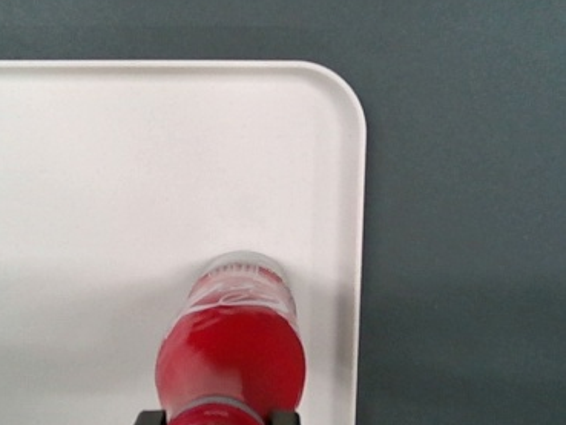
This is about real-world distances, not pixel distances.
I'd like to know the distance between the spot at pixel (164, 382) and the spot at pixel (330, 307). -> 15.2 cm
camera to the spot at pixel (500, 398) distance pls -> 32.9 cm
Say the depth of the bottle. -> 17.0 cm
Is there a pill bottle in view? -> no
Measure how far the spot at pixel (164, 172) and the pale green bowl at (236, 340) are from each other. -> not in the image
